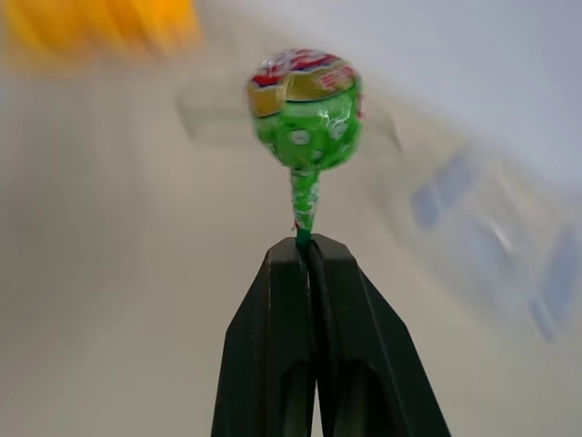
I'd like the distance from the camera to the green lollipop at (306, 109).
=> The depth is 8.6 cm.
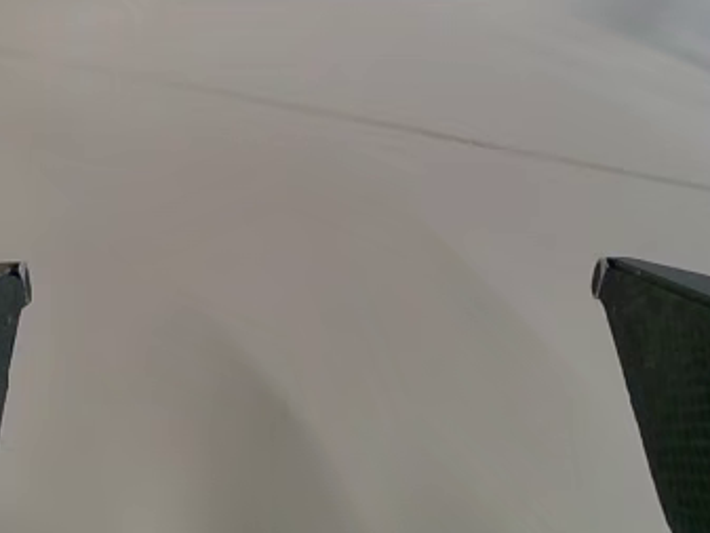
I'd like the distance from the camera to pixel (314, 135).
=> The depth is 28.8 cm.
